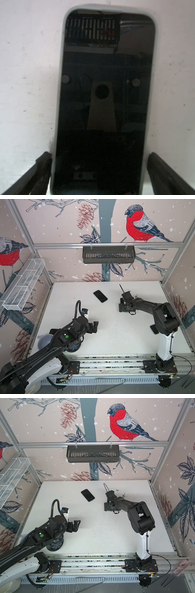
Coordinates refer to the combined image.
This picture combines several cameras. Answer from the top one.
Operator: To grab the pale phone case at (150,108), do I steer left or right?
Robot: The answer is right.
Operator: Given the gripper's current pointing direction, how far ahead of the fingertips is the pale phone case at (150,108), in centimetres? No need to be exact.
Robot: Approx. 2cm.
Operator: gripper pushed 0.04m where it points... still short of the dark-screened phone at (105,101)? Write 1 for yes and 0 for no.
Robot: 0
